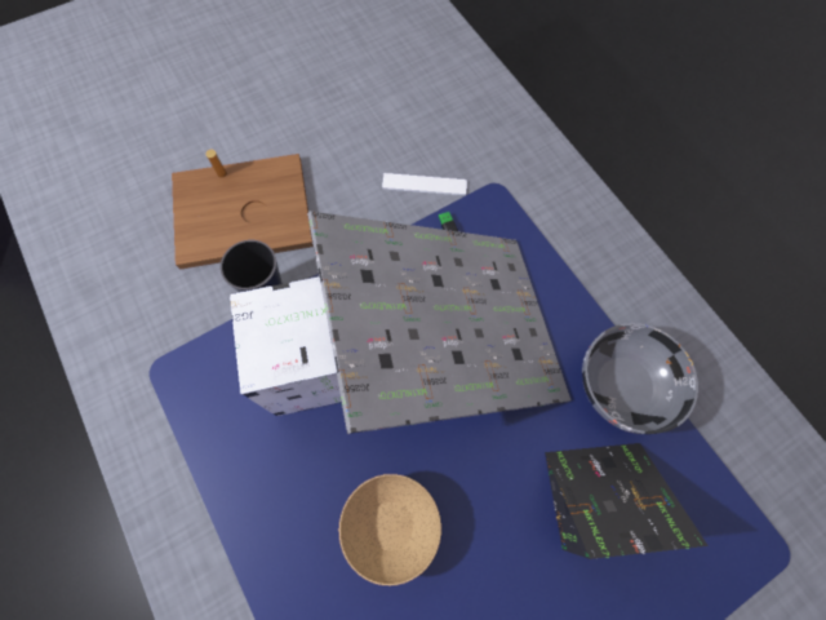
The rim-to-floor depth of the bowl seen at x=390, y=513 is 0.029 m.
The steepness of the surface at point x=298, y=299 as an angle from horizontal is 0°.
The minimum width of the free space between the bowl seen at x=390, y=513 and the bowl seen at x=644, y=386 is 0.163 m.
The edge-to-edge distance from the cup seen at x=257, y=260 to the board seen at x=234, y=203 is 0.028 m.
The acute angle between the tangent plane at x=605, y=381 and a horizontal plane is 0°.
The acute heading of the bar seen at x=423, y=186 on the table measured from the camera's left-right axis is 5°.
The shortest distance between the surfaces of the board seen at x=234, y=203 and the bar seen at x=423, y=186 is 0.084 m.
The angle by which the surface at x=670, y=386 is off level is 44°.
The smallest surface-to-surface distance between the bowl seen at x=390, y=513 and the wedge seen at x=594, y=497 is 0.104 m.
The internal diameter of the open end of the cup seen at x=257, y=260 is 0.046 m.
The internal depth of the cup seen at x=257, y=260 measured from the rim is 0.066 m.
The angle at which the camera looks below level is 69°.
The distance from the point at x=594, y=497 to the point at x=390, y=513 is 0.172 m.
